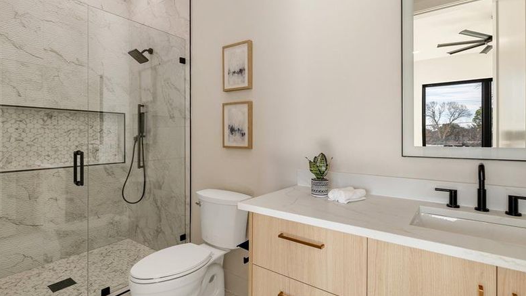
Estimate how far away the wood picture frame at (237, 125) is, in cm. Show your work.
Endpoints: (237, 101), (237, 148)
Actual size: about 34.8 cm
Size in the image = 148 - 101 = 47 px
Focal length: about 270 px
Depth = focal length * actual size / size in the image = 270 * 34.8 / 47 = 199.9 cm
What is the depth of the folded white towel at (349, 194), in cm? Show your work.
Endpoints: (327, 197), (367, 193)
Actual size: about 19.0 cm
Size in the image = sqrt((367 - 327)^2 + (197 - 193)^2) = 40 px
Depth = focal length * actual size / size in the image = 270 * 19.0 / 40 = 128.2 cm
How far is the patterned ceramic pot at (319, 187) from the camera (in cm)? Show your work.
Endpoints: (319, 178), (319, 197)
Actual size: about 9.5 cm
Size in the image = 197 - 178 = 19 px
Depth = focal length * actual size / size in the image = 270 * 9.5 / 19 = 135.0 cm
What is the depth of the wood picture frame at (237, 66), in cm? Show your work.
Endpoints: (237, 42), (238, 90)
Actual size: about 35.4 cm
Size in the image = sqrt((238 - 237)^2 + (90 - 42)^2) = 48 px
Depth = focal length * actual size / size in the image = 270 * 35.4 / 48 = 199.1 cm
